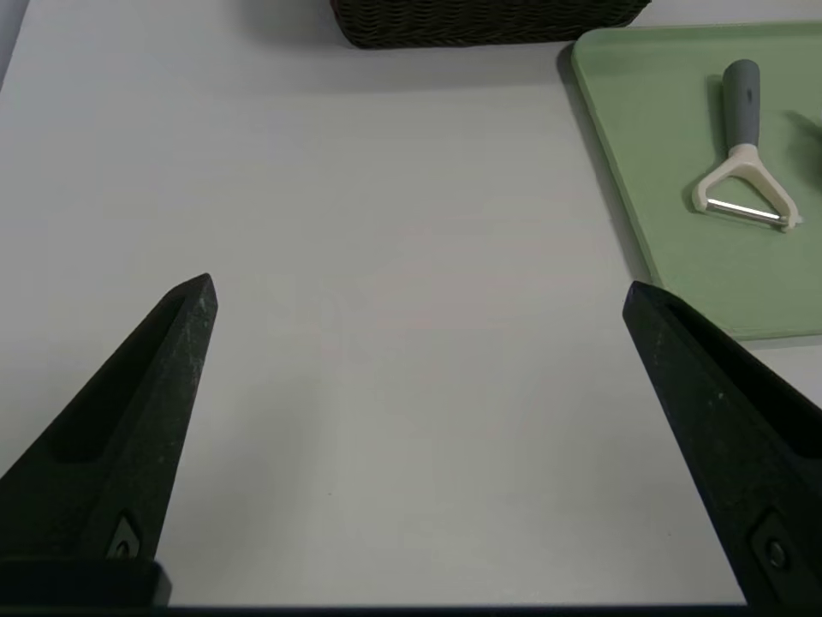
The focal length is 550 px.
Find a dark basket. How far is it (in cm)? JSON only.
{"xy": [492, 26], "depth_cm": 41.8}
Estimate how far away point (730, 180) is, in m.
0.37
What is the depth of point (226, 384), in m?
0.30
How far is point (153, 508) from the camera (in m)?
0.09
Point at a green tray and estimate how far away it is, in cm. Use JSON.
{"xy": [819, 279], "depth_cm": 33.5}
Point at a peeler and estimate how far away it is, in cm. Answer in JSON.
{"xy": [743, 165], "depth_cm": 36.4}
